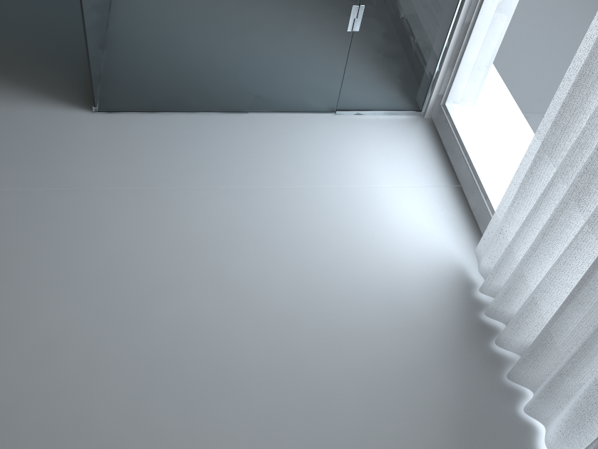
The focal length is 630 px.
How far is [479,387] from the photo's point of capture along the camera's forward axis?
163 cm

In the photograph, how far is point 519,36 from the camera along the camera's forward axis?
1795 millimetres

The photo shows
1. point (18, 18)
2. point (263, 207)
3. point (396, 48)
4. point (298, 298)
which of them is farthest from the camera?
point (18, 18)

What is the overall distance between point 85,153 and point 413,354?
1163 mm

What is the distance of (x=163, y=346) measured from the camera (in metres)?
1.59

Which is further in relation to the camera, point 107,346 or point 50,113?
point 50,113

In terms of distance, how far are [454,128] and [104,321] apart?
1.28m

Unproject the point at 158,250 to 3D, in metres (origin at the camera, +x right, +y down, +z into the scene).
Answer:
(-0.40, 0.07, 1.77)

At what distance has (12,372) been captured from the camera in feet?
4.89

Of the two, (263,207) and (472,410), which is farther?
(263,207)

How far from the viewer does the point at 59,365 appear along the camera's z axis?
4.98 ft

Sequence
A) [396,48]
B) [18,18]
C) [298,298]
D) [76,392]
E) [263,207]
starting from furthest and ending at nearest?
1. [18,18]
2. [396,48]
3. [263,207]
4. [298,298]
5. [76,392]

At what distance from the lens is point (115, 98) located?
207 centimetres

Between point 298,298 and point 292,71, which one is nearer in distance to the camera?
point 298,298

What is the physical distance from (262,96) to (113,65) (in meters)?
0.51

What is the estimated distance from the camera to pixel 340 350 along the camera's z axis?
1647 mm

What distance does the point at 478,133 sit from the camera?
207 cm

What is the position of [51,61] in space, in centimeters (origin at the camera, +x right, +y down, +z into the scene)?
(-92, -60, 225)

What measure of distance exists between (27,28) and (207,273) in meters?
1.36

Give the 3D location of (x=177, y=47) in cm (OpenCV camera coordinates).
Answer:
(-39, -56, 195)

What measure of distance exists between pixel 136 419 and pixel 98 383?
0.13 m

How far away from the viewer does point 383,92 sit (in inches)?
87.0

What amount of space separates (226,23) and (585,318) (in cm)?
128
